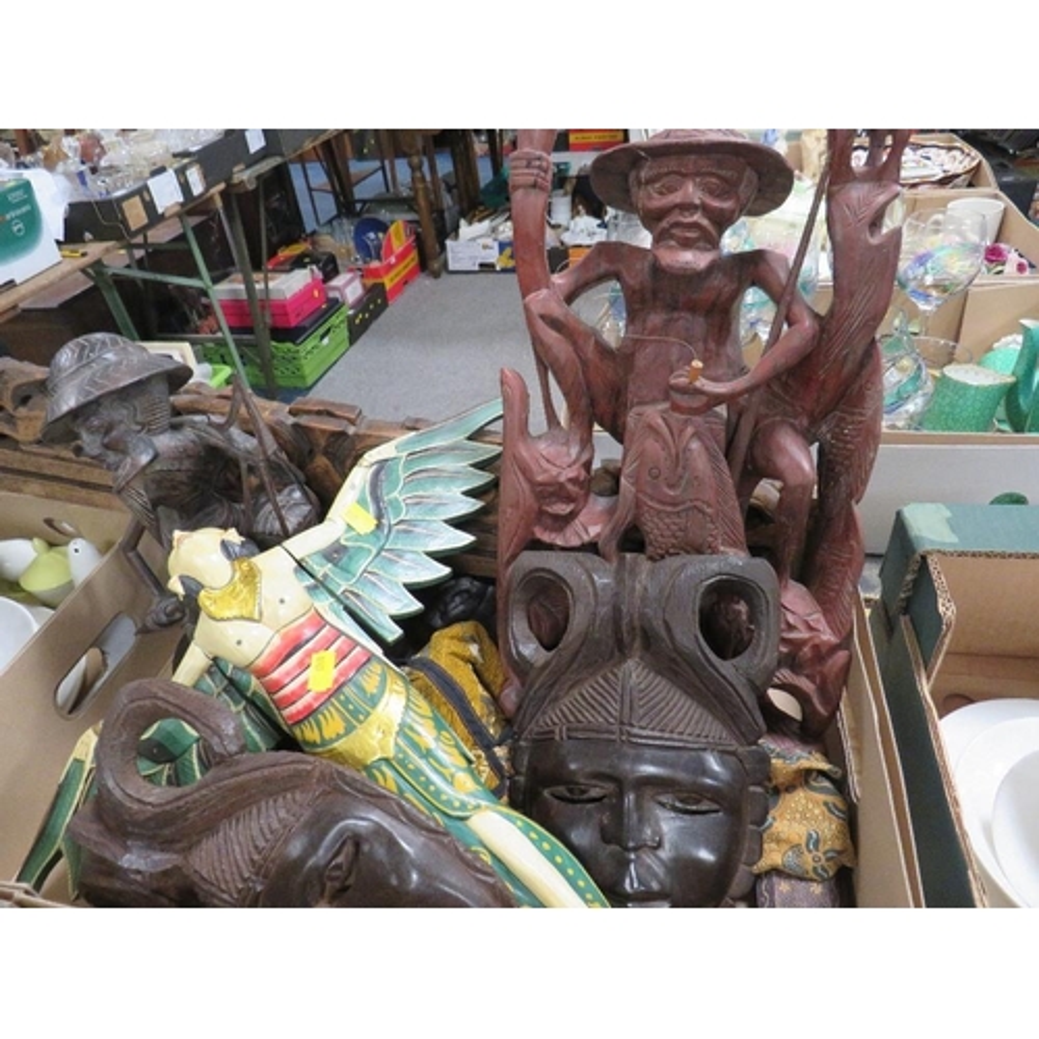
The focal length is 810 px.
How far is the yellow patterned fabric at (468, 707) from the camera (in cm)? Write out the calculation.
Edges: (408, 659), (507, 797)
True size ≈ 19.6 cm
Apparent size = √((507 − 408)² + (797 − 659)²) = 170 px
Depth = focal length × true size ÷ apparent size = 810 × 19.6 ÷ 170 = 93.4 cm
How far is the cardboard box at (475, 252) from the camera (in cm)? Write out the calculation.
Edges: (445, 257), (513, 254)
True size ≈ 26.0 cm
Apparent size = √((513 − 445)² + (257 − 254)²) = 68 px
Depth = focal length × true size ÷ apparent size = 810 × 26.0 ÷ 68 = 309.7 cm
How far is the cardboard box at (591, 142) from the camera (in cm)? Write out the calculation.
Edges: (557, 141), (627, 140)
True size ≈ 22.7 cm
Apparent size = √((627 − 557)² + (141 − 140)²) = 70 px
Depth = focal length × true size ÷ apparent size = 810 × 22.7 ÷ 70 = 262.7 cm
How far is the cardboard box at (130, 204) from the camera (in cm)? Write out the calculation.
Edges: (65, 232), (206, 183)
True size ≈ 33.1 cm
Apparent size = √((206 − 65)² + (232 − 183)²) = 149 px
Depth = focal length × true size ÷ apparent size = 810 × 33.1 ÷ 149 = 179.9 cm
